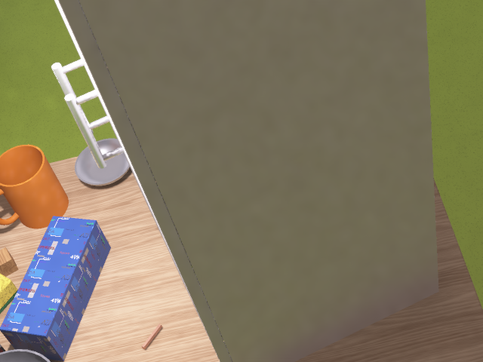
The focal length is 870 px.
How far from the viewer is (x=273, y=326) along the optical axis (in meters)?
1.08

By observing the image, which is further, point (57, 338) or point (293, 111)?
point (57, 338)

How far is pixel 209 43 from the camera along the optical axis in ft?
2.43

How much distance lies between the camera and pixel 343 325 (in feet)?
3.76

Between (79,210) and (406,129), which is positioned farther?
(79,210)

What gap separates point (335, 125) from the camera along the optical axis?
87.4cm

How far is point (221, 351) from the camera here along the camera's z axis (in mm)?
1085

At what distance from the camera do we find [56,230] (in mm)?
1293

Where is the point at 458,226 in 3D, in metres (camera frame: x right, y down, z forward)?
(0.495, 0.104, 1.986)

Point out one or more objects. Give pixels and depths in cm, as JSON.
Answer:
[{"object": "box", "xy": [56, 287], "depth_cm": 122.4}]

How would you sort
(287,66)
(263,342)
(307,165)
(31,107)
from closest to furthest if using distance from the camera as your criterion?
(287,66), (307,165), (263,342), (31,107)

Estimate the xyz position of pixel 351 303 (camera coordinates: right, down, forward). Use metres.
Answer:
(0.141, 0.157, 1.116)

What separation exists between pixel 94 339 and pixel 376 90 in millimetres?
602

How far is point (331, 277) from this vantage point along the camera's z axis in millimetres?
1058

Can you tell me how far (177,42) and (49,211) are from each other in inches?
28.28

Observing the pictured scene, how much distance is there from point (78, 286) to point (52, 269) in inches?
1.72

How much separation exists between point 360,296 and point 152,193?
1.249 ft

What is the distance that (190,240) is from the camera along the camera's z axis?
2.975 feet
